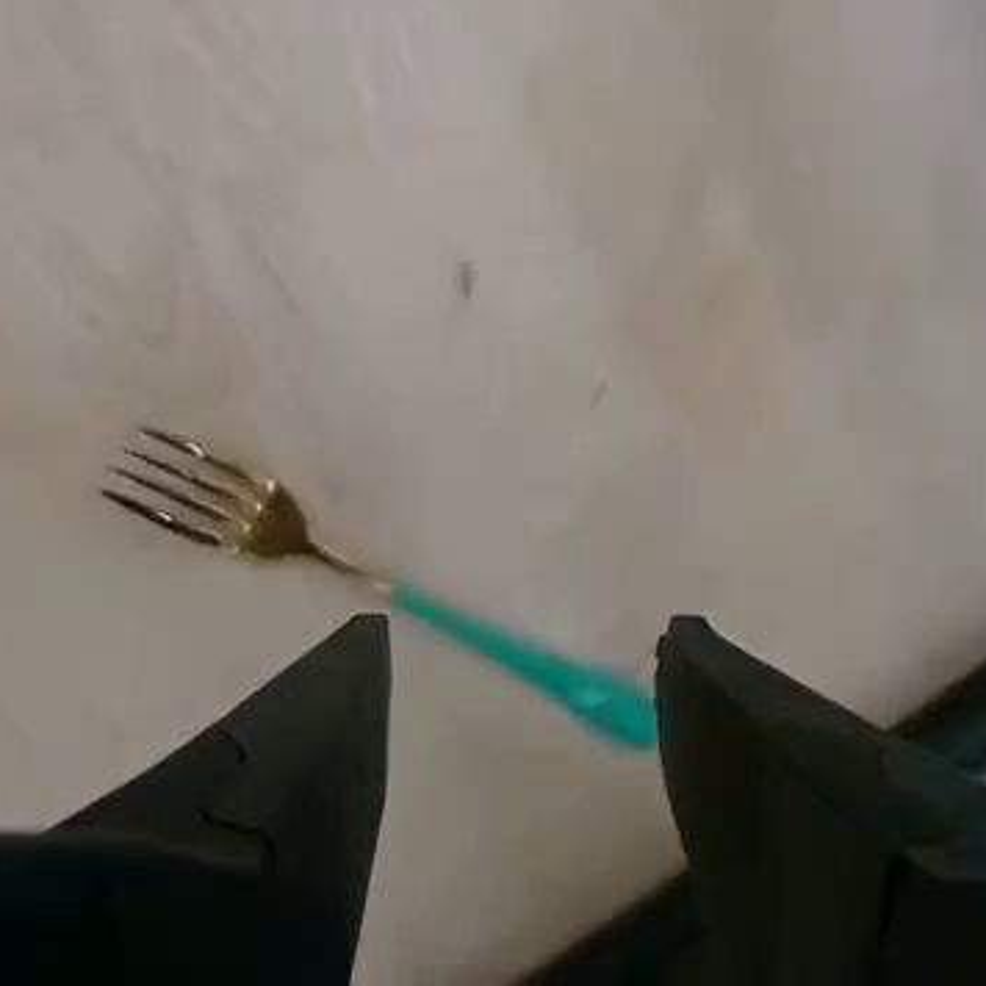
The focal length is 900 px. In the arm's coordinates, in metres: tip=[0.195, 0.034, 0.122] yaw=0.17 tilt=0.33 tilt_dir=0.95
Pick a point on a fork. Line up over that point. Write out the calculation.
Fork: pixel (353, 577)
Spot straight below the gripper: (357, 501)
Offset right in the image ≈ -0.001 m
Offset up in the image ≈ -0.020 m
Image right, in the arm's axes = (cos(yaw), sin(yaw)) = (cos(0.17), sin(0.17)) = (0.986, 0.169)
Image up, in the arm's axes = (-sin(yaw), cos(yaw)) = (-0.169, 0.986)
Move = offset right × image right + offset up × image up = -0.001 × (0.986, 0.169) + (-0.020) × (-0.169, 0.986) = (0.002, -0.020) m
Target = tip + move = (0.195, 0.034) + (0.002, -0.020) = (0.197, 0.014) m
Length of the move = √(0.002² + (-0.020)²) = 0.02010 m
Lined up before moving (within 0.02 m)? 0.02010 ≥ 0.02, so no
